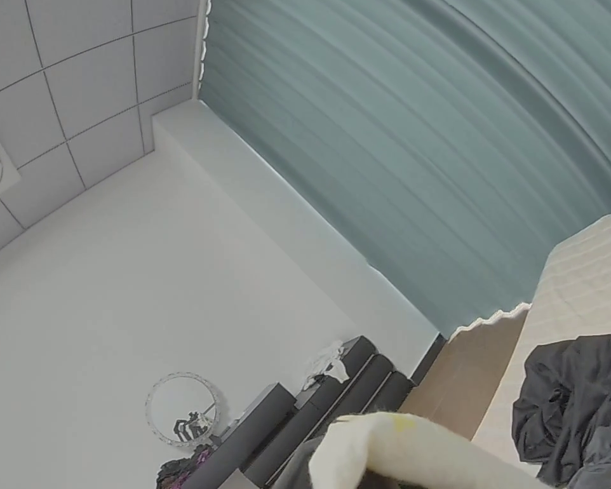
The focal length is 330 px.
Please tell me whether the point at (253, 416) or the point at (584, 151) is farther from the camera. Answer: The point at (253, 416)
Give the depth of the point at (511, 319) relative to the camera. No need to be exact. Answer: 1.8 m
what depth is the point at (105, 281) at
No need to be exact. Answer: 2.3 m
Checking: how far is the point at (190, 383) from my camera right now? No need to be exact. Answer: 2.1 m
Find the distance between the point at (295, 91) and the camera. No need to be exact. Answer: 2.0 m
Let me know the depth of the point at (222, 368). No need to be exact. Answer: 2.2 m
